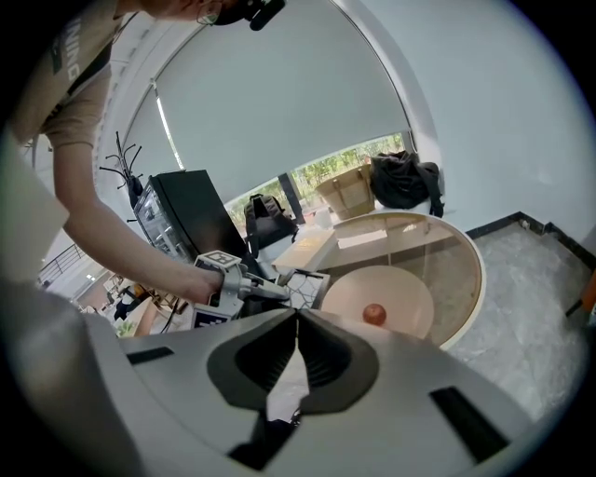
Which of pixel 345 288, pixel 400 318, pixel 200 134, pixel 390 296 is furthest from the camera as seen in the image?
pixel 200 134

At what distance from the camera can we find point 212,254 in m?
0.258

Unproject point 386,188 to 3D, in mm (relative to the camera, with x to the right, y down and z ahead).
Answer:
(437, -252, 614)

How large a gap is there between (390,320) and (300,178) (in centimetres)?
109.1

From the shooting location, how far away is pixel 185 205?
608mm

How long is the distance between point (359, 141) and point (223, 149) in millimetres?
946

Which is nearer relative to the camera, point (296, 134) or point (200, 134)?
point (296, 134)

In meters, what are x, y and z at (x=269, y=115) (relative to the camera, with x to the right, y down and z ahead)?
(-0.188, -0.787, 0.720)

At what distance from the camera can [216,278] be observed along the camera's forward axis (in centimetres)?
21.3

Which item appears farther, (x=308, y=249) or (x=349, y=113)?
(x=349, y=113)

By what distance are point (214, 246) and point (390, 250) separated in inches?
37.18

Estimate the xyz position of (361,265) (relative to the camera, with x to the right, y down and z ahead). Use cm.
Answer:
(33.5, 14.3, 70.8)

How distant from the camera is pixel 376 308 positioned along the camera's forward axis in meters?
0.399

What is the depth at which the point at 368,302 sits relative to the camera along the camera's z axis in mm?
501

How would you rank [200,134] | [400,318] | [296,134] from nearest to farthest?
[400,318] → [296,134] → [200,134]

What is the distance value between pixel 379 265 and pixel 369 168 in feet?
1.700

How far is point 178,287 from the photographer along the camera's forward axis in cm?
17.0

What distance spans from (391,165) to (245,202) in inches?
43.69

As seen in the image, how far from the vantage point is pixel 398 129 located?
610 mm

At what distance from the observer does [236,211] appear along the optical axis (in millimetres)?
1320

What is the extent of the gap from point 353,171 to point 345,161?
1.579 ft

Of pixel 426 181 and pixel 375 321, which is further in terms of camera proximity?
pixel 426 181

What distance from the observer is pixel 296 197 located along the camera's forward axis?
3.267ft
